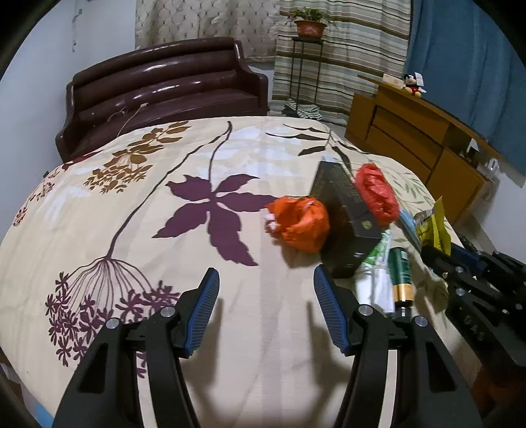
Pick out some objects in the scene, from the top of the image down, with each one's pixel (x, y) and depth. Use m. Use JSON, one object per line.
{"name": "red plastic bag", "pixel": [373, 187], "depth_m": 0.178}
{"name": "orange plastic bag", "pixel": [303, 223], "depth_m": 0.142}
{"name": "black box", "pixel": [354, 231], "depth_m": 0.117}
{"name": "green battery", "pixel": [398, 264], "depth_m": 0.137}
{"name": "white green plastic packet", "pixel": [373, 285], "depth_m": 0.124}

